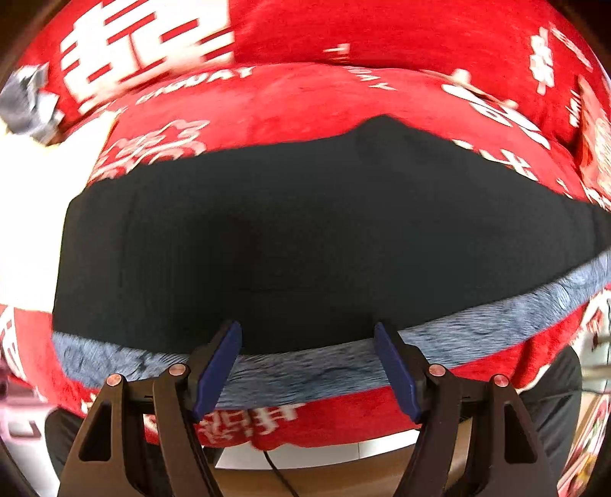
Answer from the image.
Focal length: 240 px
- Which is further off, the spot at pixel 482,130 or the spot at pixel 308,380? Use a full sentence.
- Of the two, the spot at pixel 482,130 and the spot at pixel 308,380, the farther is the spot at pixel 482,130.
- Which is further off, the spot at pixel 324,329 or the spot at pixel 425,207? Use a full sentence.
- Of the two, the spot at pixel 324,329 and the spot at pixel 425,207, the farther is the spot at pixel 425,207.
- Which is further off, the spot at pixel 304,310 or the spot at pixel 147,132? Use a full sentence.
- Of the two, the spot at pixel 304,310 and the spot at pixel 147,132, the farther is the spot at pixel 147,132.
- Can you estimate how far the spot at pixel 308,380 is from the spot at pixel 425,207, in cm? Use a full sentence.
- The segment joining the spot at pixel 425,207 and the spot at pixel 308,380 has a length of 13.8 centimetres.
